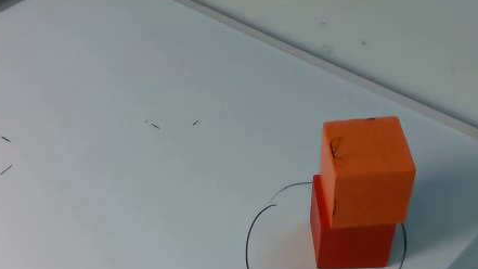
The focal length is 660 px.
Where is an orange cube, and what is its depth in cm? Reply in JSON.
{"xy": [369, 168], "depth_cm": 41.4}
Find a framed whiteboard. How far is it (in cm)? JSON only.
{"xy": [91, 146], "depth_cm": 59.3}
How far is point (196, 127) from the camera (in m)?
0.603
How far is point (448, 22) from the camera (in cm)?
70.4
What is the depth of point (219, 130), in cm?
59.9
